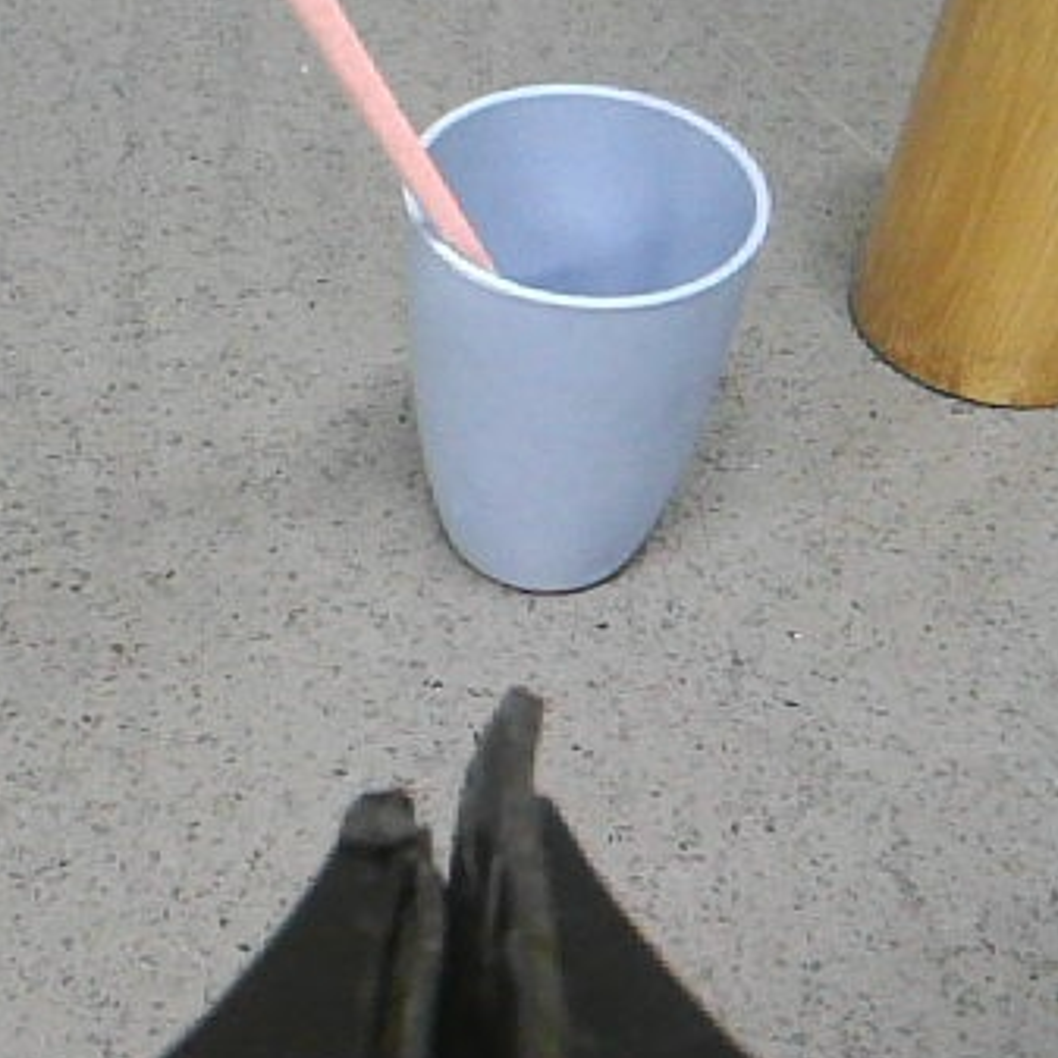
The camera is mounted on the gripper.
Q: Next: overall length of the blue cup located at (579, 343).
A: 4.7 inches.
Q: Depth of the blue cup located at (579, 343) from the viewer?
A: 12.2 inches.
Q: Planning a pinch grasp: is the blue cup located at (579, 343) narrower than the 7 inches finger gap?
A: Yes.
